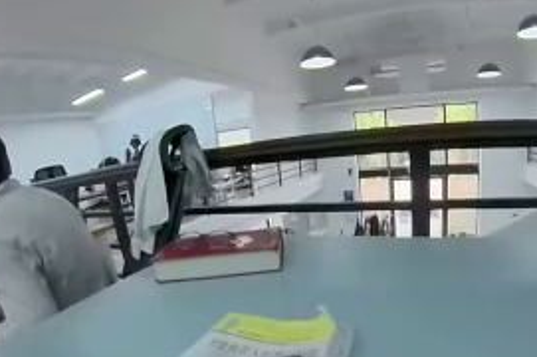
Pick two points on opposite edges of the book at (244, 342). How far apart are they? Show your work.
True size ~ 21.0 cm
Opposite edges: (185, 349), (349, 330)
Apparent size = sqrt((349 - 185)**2 + (349 - 330)**2) = 165 px
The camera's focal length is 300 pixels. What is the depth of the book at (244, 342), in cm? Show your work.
Distance from the camera = focal length * true size / apparent size = 300 * 21.0 / 165 = 38.2 cm
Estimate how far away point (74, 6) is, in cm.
221.1
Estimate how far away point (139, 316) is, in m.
0.461
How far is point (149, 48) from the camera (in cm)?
314.0
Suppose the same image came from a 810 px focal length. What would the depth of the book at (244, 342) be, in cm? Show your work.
Distance from the camera = focal length * true size / apparent size = 810 * 21.0 / 165 = 103.1 cm
